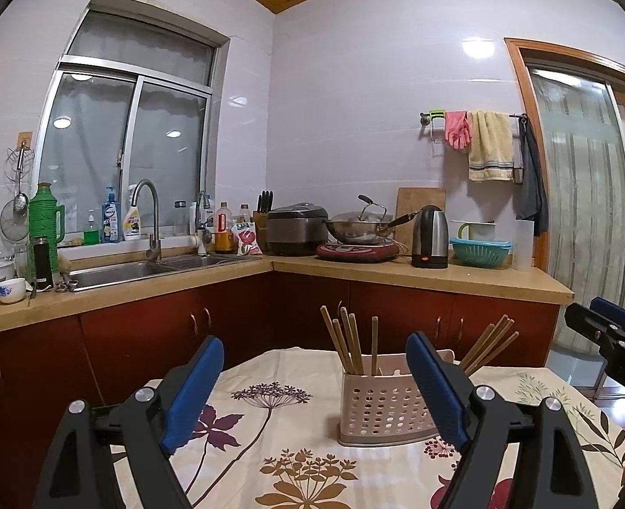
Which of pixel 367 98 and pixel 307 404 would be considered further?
pixel 367 98

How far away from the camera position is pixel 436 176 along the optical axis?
1233mm

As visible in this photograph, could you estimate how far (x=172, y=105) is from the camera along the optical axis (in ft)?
4.494

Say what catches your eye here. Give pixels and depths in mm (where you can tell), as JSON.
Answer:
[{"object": "rice cooker", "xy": [297, 228], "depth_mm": 1219}, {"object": "floral tablecloth", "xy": [242, 468], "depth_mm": 293}, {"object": "L-shaped counter", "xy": [400, 274], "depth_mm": 828}, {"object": "sink", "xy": [133, 269]}, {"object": "kettle", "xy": [430, 236], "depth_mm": 901}, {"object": "pink perforated utensil holder", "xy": [378, 406], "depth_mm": 336}]

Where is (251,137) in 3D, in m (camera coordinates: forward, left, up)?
(1.693, 0.419, 0.811)

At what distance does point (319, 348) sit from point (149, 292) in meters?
0.677

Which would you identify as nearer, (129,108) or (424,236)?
(424,236)

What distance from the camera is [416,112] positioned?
124.0cm

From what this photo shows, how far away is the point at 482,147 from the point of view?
3.284 feet

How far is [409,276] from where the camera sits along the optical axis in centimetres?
80.4

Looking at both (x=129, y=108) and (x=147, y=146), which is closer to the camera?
(x=129, y=108)

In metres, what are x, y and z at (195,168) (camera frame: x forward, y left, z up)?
(1.562, 0.754, 0.562)

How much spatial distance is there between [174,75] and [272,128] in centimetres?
84.1

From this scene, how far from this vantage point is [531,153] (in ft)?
2.836

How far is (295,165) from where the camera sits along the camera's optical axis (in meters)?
1.706

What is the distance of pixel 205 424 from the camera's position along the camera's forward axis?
384 mm

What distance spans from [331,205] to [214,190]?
0.716 m

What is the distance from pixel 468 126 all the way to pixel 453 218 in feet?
1.553
